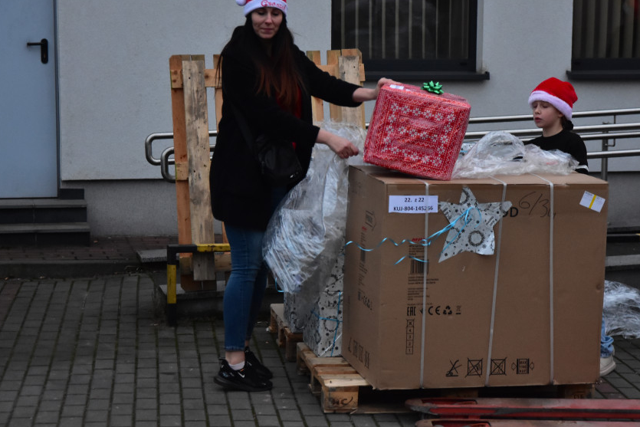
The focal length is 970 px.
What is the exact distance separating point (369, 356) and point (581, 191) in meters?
1.17

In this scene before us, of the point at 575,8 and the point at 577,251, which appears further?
the point at 575,8

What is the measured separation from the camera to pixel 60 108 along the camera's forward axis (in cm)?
758

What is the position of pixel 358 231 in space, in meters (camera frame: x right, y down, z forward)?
(0.17, 0.08, 4.37)

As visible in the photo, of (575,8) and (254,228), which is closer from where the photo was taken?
(254,228)

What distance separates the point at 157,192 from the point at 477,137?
8.52 feet

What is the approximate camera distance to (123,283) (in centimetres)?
676

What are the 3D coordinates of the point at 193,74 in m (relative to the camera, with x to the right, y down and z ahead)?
(-0.75, -0.83, 5.79)

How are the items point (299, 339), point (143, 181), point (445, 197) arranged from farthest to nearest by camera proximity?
point (143, 181) → point (299, 339) → point (445, 197)

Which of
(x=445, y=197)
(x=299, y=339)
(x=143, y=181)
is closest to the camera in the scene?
(x=445, y=197)

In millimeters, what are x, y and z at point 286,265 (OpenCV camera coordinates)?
(-153, 237, 4425)

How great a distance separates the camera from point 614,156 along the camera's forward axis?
695 centimetres

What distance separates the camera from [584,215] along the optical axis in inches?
166

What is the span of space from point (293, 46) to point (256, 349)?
1760 millimetres

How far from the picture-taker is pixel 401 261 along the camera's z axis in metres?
4.10

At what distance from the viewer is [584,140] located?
24.6 feet

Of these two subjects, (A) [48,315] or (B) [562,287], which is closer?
(B) [562,287]

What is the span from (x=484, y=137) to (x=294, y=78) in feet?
3.08

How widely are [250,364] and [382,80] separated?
4.95 feet

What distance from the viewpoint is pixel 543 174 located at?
4.37 m

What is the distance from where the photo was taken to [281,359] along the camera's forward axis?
5.17 m

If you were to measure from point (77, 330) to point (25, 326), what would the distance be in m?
0.31

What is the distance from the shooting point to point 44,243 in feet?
24.4
